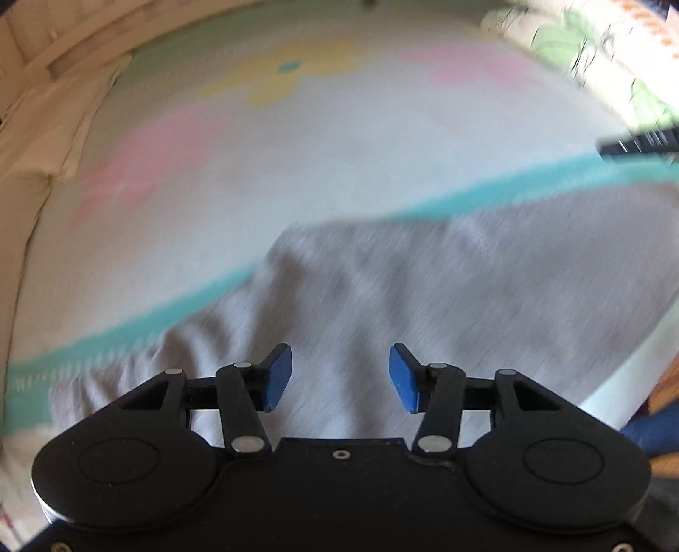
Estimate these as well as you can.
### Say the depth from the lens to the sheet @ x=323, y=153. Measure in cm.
33.6 cm

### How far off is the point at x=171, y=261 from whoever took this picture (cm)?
27.8 cm

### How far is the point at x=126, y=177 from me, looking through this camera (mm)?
370 mm

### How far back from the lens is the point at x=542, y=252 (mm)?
261 mm

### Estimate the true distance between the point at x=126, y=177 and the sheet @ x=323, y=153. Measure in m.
0.300 m

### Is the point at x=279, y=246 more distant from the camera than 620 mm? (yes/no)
No

